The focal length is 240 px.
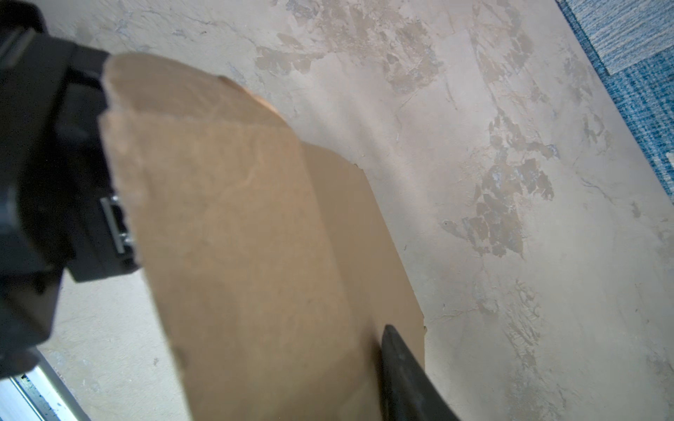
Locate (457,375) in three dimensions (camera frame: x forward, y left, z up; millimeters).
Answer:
(267, -141, -178)

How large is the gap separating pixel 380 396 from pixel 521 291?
0.31m

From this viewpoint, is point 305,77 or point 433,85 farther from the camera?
point 433,85

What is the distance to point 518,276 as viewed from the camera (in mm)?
294

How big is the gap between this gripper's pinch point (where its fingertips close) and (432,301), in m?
0.21

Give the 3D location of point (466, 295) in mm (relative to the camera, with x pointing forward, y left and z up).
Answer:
(277, -155, -96)

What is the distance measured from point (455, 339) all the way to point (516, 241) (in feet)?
0.45

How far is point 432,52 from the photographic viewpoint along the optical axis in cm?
29.4

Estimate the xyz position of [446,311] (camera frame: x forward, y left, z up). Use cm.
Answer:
(27.0, -12.9, -11.1)

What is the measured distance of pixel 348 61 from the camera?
27.0 centimetres

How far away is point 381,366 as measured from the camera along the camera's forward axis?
0.281 ft

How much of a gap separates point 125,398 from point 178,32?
0.32m

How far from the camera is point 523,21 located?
12.96 inches

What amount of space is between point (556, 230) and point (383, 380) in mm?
359

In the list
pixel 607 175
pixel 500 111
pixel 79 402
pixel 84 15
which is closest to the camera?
pixel 79 402

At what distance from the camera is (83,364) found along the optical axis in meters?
0.20

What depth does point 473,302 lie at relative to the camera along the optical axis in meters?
0.28

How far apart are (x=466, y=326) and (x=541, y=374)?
120mm

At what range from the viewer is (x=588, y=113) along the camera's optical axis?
0.34m

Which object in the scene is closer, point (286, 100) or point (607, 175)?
point (286, 100)

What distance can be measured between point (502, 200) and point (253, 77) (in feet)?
1.06

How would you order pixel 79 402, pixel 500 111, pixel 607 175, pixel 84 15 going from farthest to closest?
pixel 607 175 > pixel 500 111 > pixel 84 15 > pixel 79 402

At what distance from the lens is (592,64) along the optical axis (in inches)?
13.80

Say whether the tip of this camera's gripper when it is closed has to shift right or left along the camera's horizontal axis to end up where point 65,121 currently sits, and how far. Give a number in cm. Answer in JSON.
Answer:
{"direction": "left", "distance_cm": 6.2}

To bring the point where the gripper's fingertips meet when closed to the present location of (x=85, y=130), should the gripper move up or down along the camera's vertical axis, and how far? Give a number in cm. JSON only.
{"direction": "up", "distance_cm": 6.8}

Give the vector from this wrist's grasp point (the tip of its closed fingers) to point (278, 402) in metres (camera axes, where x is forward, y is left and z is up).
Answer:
(-0.039, 0.012, 0.008)

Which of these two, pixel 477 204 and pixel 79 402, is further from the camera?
pixel 477 204
